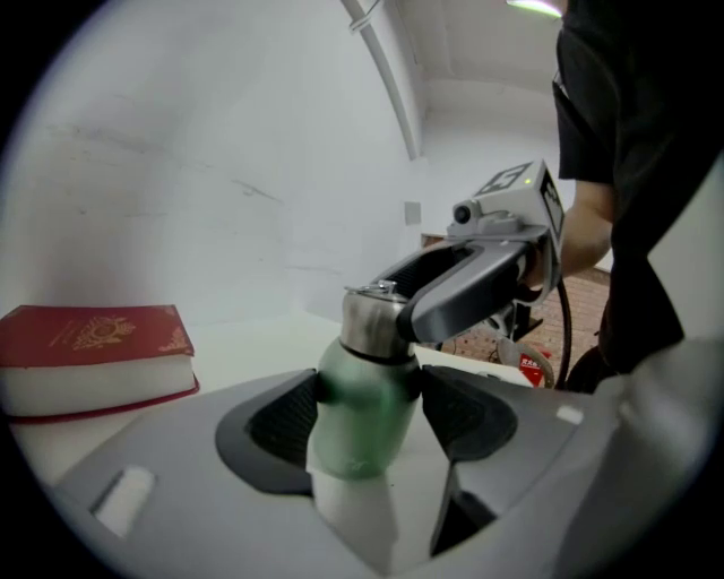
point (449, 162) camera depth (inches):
53.2
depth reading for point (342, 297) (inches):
28.1
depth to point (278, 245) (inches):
15.3
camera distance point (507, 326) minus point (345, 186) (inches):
-18.0
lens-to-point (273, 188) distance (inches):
13.1
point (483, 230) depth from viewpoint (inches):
4.7
